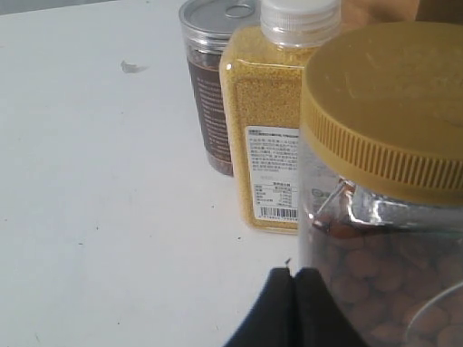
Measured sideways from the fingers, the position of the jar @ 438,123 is 4.3 centimetres to the right.
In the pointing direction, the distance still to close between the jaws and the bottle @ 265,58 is 12.8 centimetres.
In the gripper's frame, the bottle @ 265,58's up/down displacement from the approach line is 5.1 centimetres up.
